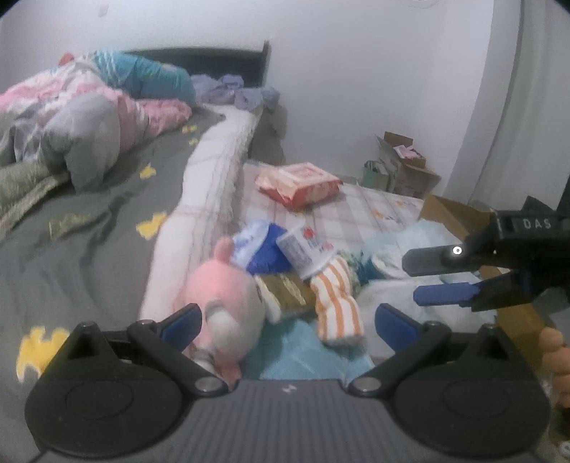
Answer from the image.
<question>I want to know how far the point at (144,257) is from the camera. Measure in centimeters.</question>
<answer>27.4 centimeters</answer>
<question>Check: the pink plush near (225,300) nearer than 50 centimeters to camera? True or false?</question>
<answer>True</answer>
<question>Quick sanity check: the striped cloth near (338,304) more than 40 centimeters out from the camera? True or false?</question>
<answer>False</answer>
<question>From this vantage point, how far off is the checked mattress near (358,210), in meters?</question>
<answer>0.629 meters</answer>
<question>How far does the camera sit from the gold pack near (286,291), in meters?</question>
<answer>0.296 meters</answer>
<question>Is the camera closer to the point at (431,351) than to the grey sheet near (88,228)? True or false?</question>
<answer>True</answer>
